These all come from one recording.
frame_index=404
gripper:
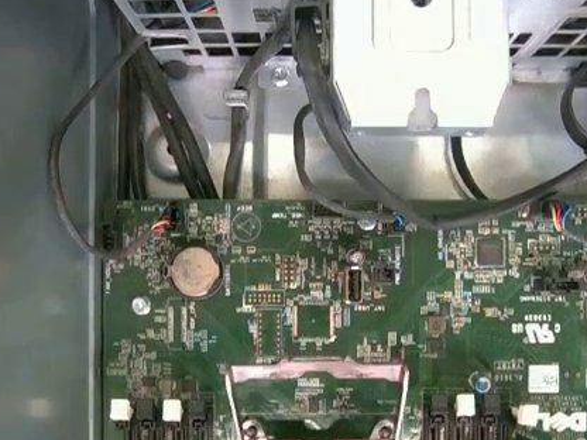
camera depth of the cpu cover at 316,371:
8.9 inches
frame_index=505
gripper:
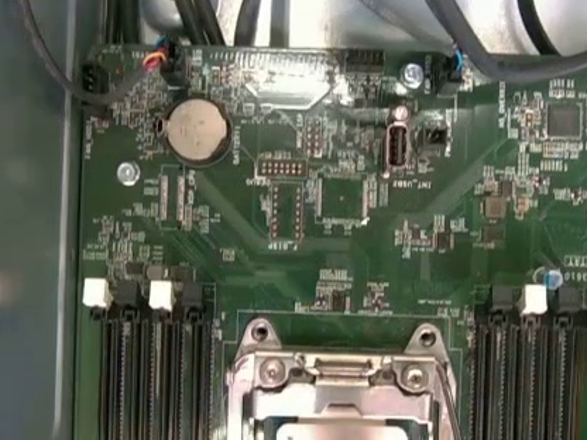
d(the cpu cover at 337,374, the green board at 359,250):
1.6 inches
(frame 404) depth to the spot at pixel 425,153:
9.8 inches
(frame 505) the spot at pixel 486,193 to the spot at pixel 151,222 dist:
4.4 inches
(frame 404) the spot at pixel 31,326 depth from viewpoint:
7.2 inches
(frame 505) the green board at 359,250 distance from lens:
7.4 inches
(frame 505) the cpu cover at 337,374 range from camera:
7.0 inches
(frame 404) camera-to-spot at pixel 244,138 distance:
10.0 inches
